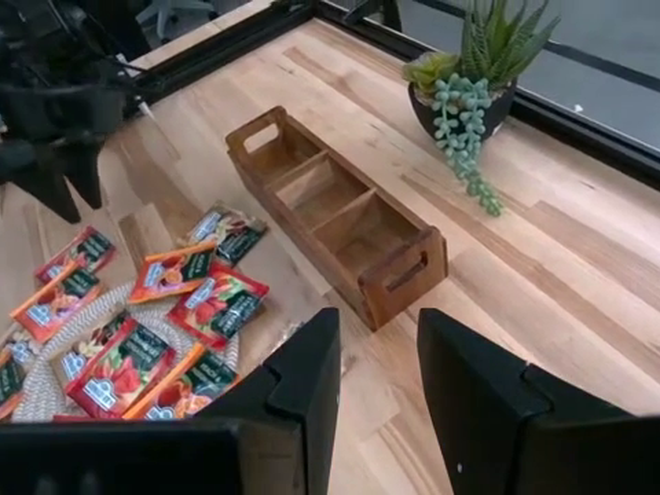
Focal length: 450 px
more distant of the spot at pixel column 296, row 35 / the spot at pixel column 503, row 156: The spot at pixel column 296, row 35.
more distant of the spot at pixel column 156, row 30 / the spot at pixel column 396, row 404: The spot at pixel column 156, row 30.
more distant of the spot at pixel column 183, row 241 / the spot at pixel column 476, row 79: The spot at pixel column 183, row 241.
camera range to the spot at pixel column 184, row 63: 70.3 centimeters.
